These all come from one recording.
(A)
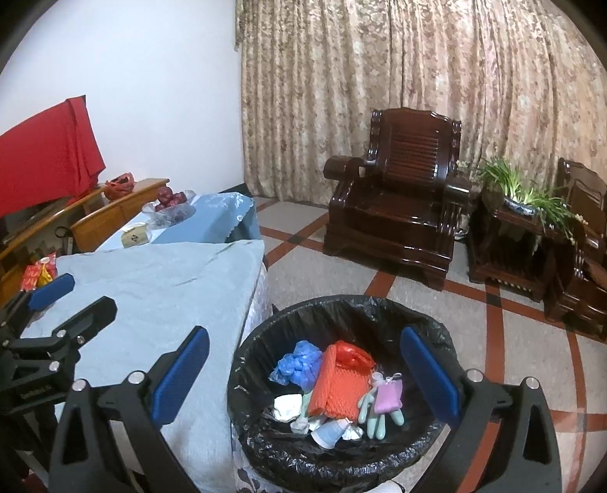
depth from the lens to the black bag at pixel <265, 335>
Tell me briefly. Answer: It's roughly 38.5 cm from the lens.
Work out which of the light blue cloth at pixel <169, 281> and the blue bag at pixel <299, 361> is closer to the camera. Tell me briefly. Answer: Looks like the blue bag.
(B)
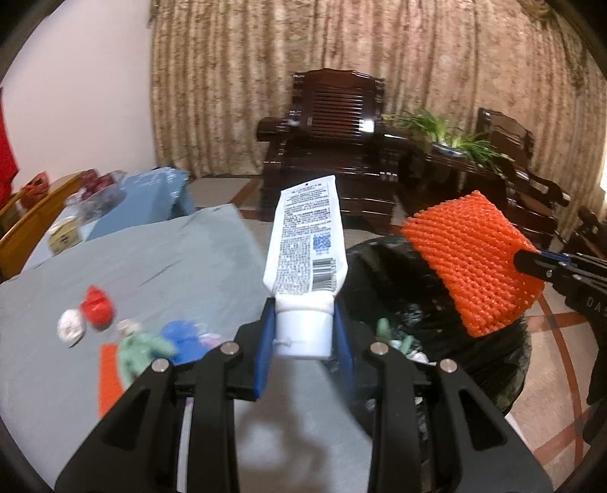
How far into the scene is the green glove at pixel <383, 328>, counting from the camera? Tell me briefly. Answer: 37.1 cm or so.
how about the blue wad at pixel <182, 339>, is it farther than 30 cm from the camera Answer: no
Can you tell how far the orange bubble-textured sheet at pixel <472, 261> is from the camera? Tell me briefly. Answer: Roughly 15.5 cm from the viewpoint.
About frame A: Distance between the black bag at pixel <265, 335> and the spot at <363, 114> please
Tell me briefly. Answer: 198.6 cm
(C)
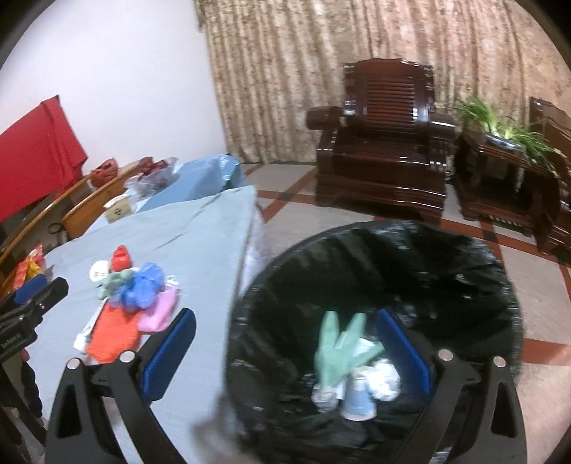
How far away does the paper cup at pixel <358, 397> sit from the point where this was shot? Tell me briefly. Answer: 22.7 cm, roughly.
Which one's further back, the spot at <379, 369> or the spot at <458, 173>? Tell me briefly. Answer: the spot at <458, 173>
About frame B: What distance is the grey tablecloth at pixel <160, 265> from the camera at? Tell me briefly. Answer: Looks like 36.7 cm.
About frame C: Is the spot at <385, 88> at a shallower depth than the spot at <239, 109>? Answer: yes
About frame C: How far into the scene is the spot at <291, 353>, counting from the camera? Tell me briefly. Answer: Its depth is about 26.7 cm.
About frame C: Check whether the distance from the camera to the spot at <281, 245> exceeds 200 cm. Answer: no
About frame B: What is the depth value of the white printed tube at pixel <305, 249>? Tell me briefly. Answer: 13.5 cm.
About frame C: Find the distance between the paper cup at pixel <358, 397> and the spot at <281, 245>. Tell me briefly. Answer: The distance is about 98.1 cm.
